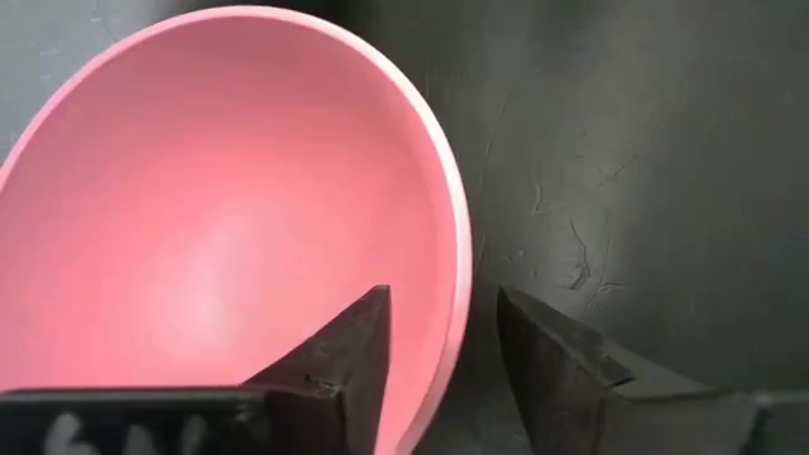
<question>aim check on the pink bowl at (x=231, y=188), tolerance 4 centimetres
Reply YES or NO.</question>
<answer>NO</answer>
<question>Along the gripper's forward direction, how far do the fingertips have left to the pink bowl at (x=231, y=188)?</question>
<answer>2.8 inches</answer>
